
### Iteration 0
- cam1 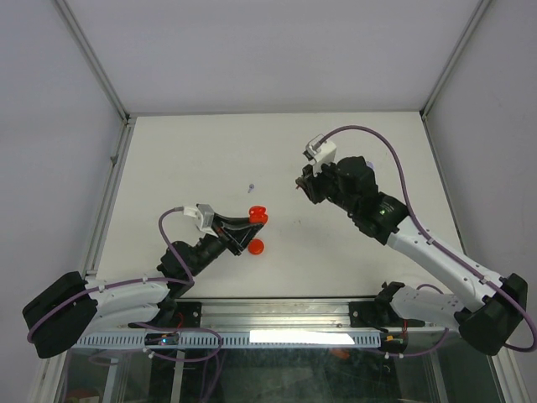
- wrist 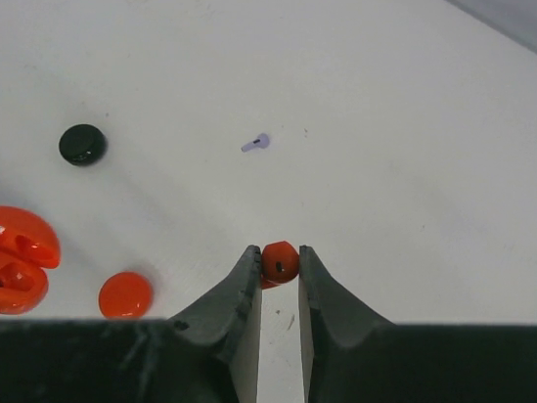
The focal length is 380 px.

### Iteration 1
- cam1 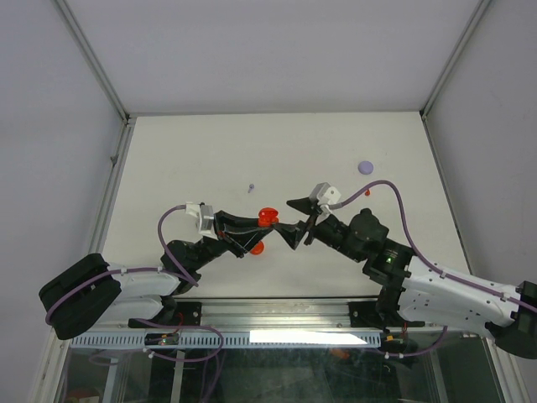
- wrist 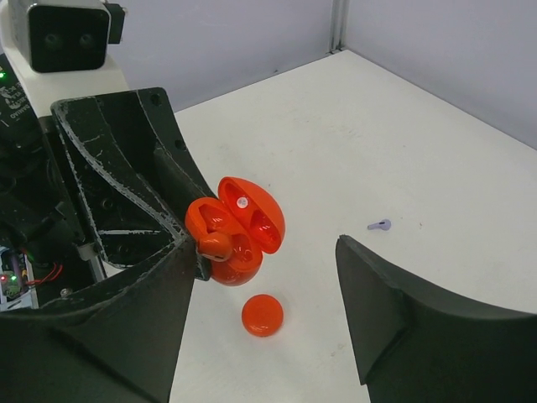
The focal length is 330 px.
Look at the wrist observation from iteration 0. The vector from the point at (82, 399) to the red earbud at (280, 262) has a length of 11 cm.
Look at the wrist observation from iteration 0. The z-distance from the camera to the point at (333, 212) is 41 cm.
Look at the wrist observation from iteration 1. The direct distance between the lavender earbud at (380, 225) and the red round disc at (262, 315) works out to 21 cm.
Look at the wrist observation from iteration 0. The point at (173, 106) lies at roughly 46 cm from the camera.
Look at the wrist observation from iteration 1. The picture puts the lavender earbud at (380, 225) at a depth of 47 cm.
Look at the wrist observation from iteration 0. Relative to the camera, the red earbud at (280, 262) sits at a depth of 14 cm.
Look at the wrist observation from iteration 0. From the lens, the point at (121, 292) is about 37 cm away.
